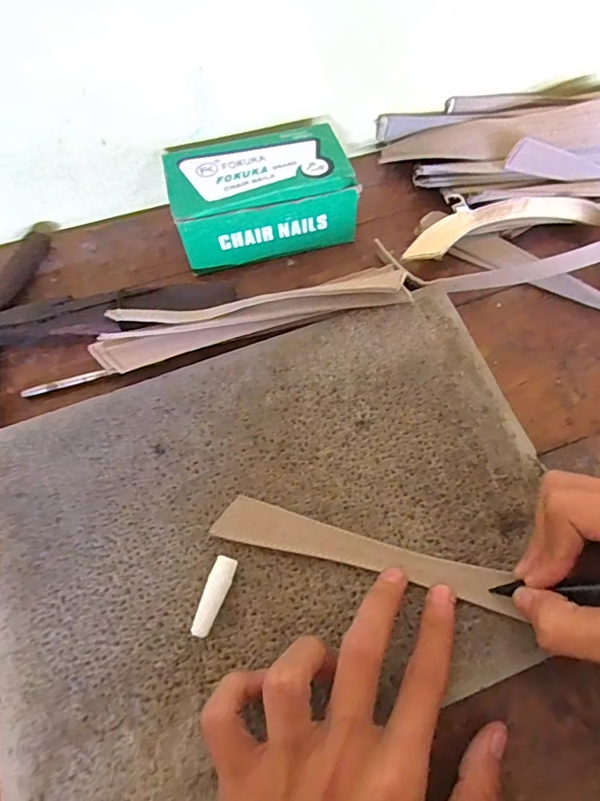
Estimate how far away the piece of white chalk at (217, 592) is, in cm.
25.6
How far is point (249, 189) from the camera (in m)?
0.34
